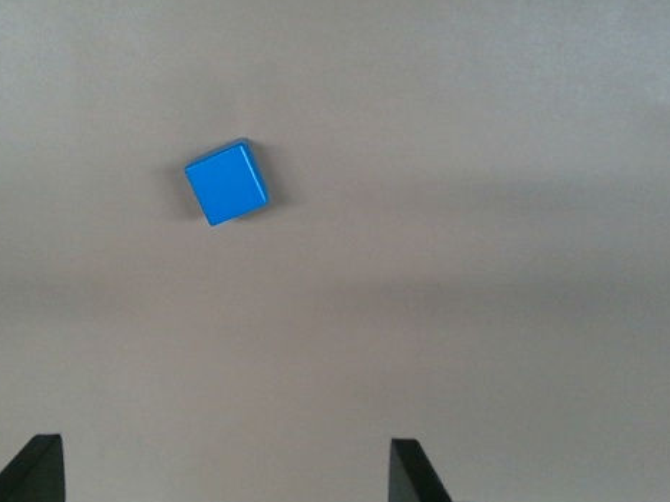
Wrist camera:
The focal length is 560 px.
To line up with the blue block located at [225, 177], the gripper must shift left.
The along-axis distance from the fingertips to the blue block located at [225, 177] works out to 0.27 metres.
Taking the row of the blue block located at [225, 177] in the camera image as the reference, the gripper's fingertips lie below it.
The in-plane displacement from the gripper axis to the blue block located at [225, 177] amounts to 0.02 metres left and 0.08 metres up.
